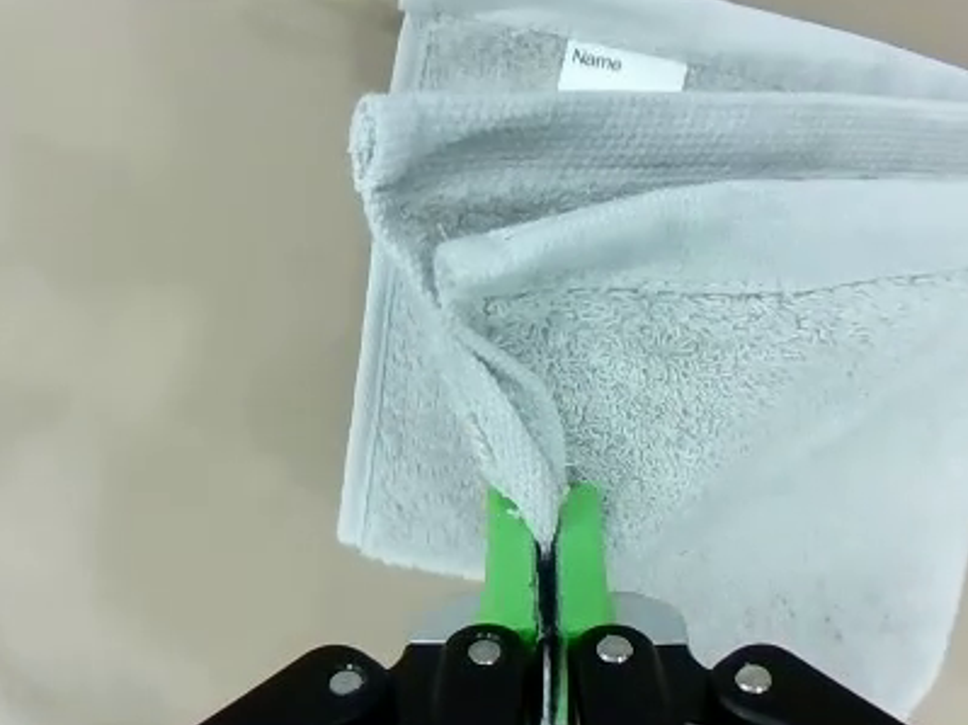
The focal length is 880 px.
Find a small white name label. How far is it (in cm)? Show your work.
Pixel: (622, 64)
Opposite edges: (564, 65), (685, 65)
Span in pixels = 685 - 564 = 121 px
Physical span ≈ 3.0 cm
Depth = focal length · physical span / span in pixels = 880 · 3.0 / 121 = 21.8 cm
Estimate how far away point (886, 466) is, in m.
0.209
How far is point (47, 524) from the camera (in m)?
0.272
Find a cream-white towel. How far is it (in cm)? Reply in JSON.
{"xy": [762, 357], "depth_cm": 19.7}
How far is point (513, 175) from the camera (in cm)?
20.0
